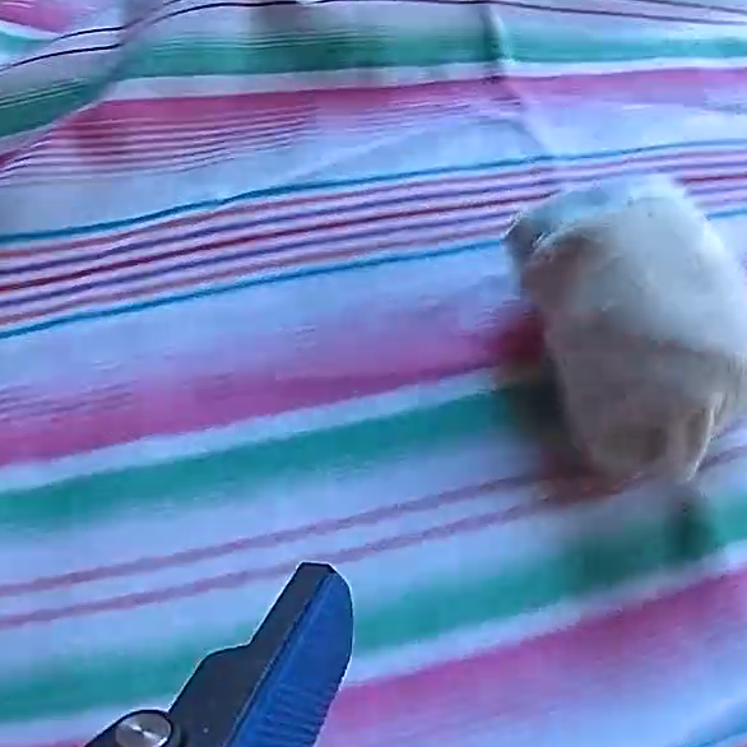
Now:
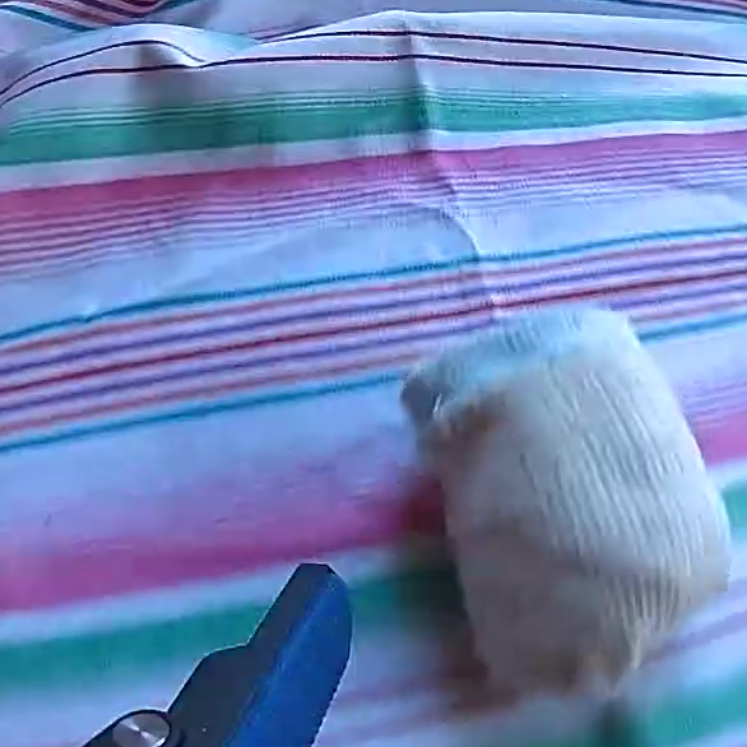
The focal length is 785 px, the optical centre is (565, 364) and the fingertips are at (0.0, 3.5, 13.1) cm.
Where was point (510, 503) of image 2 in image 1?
[604, 305]
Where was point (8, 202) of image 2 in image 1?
[147, 107]
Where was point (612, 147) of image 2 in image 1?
[651, 77]
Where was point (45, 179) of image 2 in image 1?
[180, 90]
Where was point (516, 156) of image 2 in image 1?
[573, 82]
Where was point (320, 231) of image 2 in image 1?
[417, 136]
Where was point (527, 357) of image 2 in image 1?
[609, 203]
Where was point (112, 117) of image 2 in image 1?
[238, 43]
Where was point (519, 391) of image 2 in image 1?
[606, 225]
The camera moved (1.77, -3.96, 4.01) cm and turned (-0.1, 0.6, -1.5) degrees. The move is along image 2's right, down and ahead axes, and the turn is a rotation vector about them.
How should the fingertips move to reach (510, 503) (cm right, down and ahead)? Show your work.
In image 1: (604, 305)
Lens distortion: small
Without the rotation = (604, 305) rotated by (0.1, -0.6, 1.5) degrees = (597, 305)
Parallax in y = 305 − 503 = -198 px
Pixels from centre = 305 − 364 = -59 px
Depth = (focal length × move down − pixels from centre × move ahead) / parallax = (785 × (-3.96) − (-59) × 4.01) / (-198) = (-3108.6 − (-236.59)) / (-198) = -2872.01 / (-198) = 14.5 cm
Right of the camera = (x − centre x) × depth / focal length = (510 − 565) × 14.5 / 785 = -1.0 cm
Down from the camera = (y − centre y) × depth / focal length = (503 − 364) × 14.5 / 785 = 2.6 cm
From the fingertips = (right, down, depth) − fingertips = (-1.0, 2.6, 14.5) − (0.0, 3.5, 13.1) = (-1.0, -0.9, 1.4) cm
Is that point where the fingertips would close? no
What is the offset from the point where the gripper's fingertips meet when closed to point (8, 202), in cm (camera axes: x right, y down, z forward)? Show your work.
In image 1: (147, 107)
Lens distortion: too large to triangulate
Depth ≈ 16.5 cm
Right of the camera ≈ -14.6 cm
Down from the camera ≈ -4.3 cm
From the fingertips = (right, down, depth) − fingertips = (-14.6, -4.3, 16.5) − (0.0, 3.5, 13.1) = (-14.6, -7.8, 3.4) cm
Is that point where the fingertips would close? no
